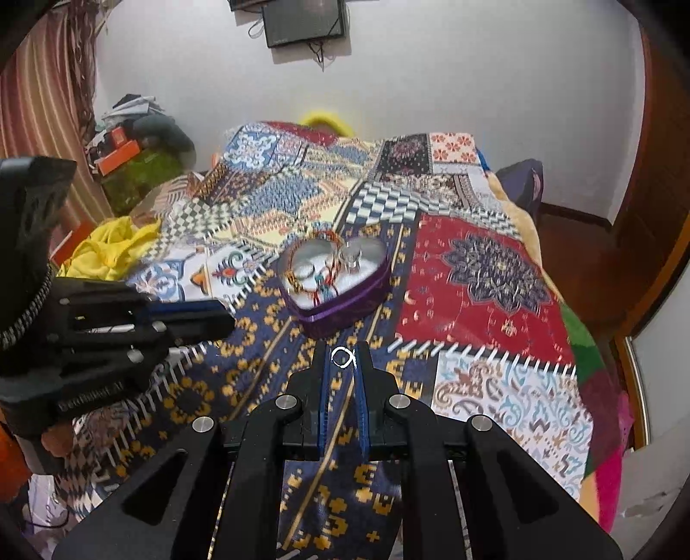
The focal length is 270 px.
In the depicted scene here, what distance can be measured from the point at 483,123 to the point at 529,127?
0.963 ft

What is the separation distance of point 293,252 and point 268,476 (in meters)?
0.214

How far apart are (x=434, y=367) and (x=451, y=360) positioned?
13mm

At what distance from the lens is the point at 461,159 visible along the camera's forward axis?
1.863 feet

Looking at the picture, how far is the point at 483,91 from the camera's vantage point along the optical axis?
92.7 centimetres

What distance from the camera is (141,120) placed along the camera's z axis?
3.485ft

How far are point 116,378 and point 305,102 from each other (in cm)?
150.6

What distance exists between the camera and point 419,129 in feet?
3.894

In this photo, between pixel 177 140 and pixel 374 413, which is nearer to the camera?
pixel 374 413

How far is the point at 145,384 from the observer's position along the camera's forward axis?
0.287 ft

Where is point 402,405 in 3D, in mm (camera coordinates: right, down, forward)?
(21, 38, 76)

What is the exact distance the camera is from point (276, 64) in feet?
3.356

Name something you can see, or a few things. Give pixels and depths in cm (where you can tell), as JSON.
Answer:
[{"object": "yellow cloth", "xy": [110, 245], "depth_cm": 51.0}, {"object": "small silver ring", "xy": [341, 357]}, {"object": "orange beaded bracelet", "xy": [317, 241]}, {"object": "purple heart-shaped tin", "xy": [345, 312], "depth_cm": 19.8}, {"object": "patchwork bedspread", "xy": [487, 275], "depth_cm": 21.6}, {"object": "dark screen", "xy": [304, 21]}]

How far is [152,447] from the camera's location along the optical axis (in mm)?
129

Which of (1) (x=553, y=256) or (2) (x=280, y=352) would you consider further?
(1) (x=553, y=256)

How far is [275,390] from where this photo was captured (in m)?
0.174

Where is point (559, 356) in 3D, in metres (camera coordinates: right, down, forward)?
(0.175, 0.057, 0.150)

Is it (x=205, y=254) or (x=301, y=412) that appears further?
(x=205, y=254)
